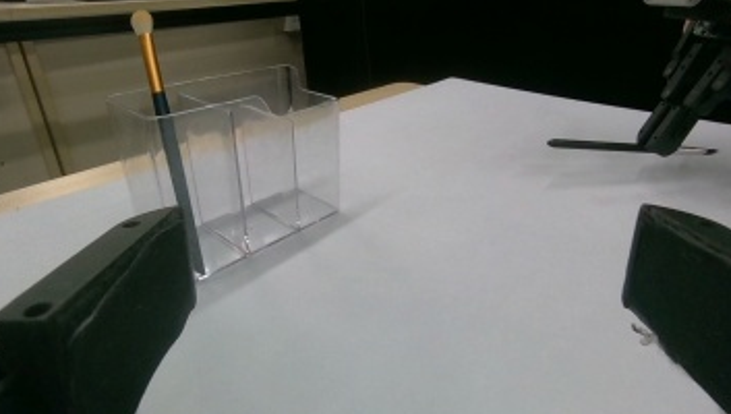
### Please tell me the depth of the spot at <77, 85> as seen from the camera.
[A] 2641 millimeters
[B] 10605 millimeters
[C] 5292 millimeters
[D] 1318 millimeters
D

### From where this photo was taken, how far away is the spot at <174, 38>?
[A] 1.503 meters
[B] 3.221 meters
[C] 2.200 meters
A

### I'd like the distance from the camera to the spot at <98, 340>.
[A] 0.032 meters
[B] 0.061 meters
B

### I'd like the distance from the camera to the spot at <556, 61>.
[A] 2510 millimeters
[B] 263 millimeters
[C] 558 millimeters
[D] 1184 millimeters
D

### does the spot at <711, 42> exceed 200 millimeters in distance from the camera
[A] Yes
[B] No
A

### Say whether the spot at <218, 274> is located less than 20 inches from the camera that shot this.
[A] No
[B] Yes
B

